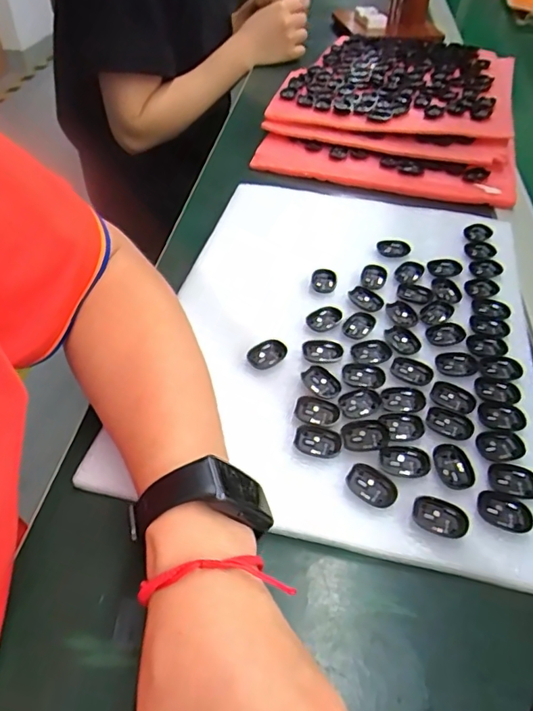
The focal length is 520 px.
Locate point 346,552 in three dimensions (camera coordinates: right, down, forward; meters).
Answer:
(0.042, 0.102, 0.268)

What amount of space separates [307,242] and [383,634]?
1.251ft

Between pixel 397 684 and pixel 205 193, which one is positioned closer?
pixel 397 684

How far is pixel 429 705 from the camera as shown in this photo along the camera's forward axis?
225 millimetres

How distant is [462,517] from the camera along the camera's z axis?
269 millimetres

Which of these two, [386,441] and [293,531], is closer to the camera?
[293,531]

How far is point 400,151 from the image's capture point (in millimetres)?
553

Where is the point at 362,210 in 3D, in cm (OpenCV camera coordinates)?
(9.2, -13.9, 49.8)

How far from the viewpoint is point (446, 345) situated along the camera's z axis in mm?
362

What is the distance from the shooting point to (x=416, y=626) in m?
0.247

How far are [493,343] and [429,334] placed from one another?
44mm

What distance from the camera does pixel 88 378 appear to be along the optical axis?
28.8 centimetres

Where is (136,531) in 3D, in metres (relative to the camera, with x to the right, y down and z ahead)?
(-0.055, 0.074, 0.218)

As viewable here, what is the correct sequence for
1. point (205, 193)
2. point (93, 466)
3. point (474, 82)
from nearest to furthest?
point (93, 466) → point (474, 82) → point (205, 193)

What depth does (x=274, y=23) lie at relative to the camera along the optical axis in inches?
30.24

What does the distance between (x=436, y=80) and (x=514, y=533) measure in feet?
1.923

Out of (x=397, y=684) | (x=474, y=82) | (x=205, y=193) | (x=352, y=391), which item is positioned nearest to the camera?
(x=397, y=684)

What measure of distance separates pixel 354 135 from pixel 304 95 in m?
0.096

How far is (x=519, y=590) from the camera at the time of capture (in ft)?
0.841

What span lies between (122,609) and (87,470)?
76mm

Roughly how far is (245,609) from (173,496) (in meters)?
0.053

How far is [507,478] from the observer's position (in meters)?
0.290

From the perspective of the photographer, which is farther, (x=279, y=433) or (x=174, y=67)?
(x=174, y=67)
